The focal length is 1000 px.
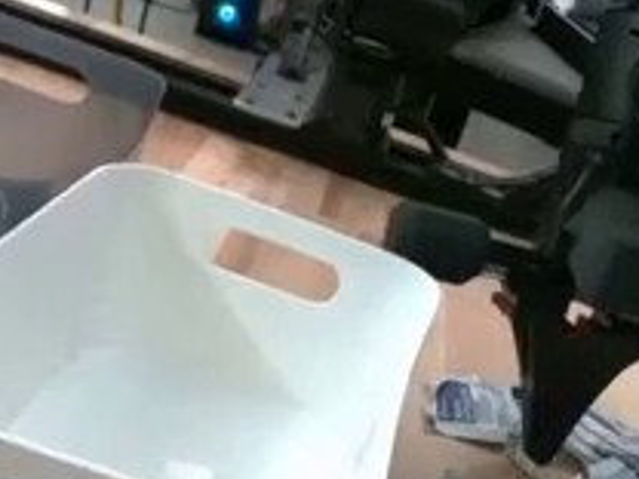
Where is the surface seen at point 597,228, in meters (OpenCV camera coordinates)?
(0.110, -0.005, 0.385)

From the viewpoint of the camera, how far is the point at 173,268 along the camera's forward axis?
440 millimetres

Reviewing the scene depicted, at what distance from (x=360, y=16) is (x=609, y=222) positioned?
371 millimetres

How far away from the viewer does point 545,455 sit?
1.461 feet

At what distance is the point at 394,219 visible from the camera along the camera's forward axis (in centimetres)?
43.1

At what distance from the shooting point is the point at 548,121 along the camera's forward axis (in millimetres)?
989

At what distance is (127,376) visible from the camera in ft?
1.396

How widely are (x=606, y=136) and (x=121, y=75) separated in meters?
0.271

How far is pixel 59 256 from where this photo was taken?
0.381 m

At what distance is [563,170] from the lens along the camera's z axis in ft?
1.411

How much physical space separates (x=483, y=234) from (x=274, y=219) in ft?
0.287

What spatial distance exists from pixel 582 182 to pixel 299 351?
14.1cm

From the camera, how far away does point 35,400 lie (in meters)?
0.391

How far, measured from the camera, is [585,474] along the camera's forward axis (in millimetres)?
435

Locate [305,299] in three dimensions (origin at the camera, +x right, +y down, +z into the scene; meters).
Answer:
(-0.004, 0.026, 0.433)

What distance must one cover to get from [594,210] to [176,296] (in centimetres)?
18.1

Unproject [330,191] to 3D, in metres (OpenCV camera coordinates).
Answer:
(0.011, -0.033, 0.725)

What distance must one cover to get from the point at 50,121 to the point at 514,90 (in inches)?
21.17
